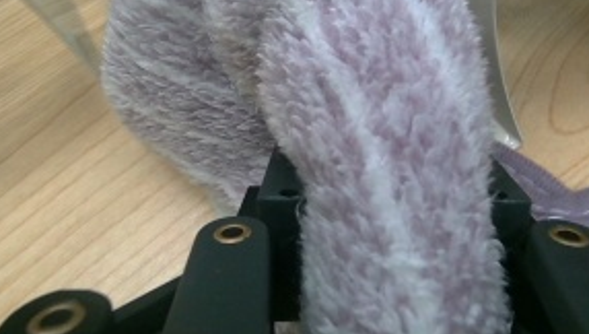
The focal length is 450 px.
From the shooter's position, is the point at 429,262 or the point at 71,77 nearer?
the point at 429,262

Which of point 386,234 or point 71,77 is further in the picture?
point 71,77

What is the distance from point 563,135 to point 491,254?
0.082 meters

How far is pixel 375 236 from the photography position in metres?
0.066

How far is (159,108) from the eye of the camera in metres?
0.118

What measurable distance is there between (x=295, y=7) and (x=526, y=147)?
9.0 cm

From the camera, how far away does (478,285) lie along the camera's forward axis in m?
0.066

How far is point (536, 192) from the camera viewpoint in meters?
0.101

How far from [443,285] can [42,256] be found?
120 mm

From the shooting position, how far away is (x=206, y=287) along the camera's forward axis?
63 millimetres

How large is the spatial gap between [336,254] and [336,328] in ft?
0.035

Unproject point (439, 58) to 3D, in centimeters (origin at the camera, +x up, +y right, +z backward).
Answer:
(1.9, 2.5, -7.5)

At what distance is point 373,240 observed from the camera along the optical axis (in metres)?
0.066

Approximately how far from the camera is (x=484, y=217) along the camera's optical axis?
0.233 feet

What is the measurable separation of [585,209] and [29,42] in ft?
0.661

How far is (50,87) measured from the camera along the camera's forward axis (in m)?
0.170

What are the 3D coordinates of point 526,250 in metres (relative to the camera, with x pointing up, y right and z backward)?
(-0.013, 0.037, -0.070)

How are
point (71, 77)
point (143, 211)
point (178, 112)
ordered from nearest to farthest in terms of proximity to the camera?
point (178, 112) < point (143, 211) < point (71, 77)

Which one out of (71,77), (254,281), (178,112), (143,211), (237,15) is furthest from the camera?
(71,77)

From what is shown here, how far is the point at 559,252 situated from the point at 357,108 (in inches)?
1.50

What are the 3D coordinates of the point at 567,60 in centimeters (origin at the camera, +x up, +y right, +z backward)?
(3.6, 9.2, -14.2)

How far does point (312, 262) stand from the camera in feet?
0.239

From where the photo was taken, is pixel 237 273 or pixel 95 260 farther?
pixel 95 260
